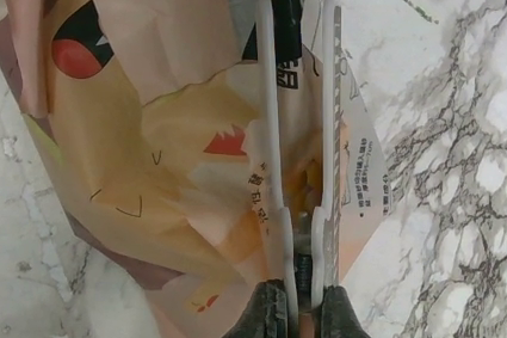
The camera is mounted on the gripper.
If you want to line up with the bag at (118,20), is it a left or a right move? Answer in a sentence.
For the bag at (118,20), it's left.

What distance along the pointing axis separates the jaws from the bag at (118,20), in inches? Tell me briefly.
3.0 inches in the pointing direction.

